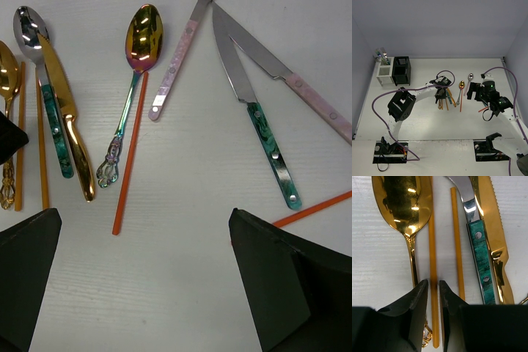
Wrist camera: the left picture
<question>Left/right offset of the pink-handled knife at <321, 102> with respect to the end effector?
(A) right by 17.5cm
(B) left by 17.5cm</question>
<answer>(A)</answer>
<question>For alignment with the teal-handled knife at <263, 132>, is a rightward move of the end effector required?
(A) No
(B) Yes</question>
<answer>(B)</answer>
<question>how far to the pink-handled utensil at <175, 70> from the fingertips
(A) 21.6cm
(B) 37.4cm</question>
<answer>(A)</answer>
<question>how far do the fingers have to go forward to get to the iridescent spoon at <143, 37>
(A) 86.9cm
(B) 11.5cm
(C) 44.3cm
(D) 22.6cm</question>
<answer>(D)</answer>
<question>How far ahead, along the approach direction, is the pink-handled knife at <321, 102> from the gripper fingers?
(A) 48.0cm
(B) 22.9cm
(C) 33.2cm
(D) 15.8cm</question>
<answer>(D)</answer>
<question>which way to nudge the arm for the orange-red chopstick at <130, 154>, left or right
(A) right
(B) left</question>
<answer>(B)</answer>
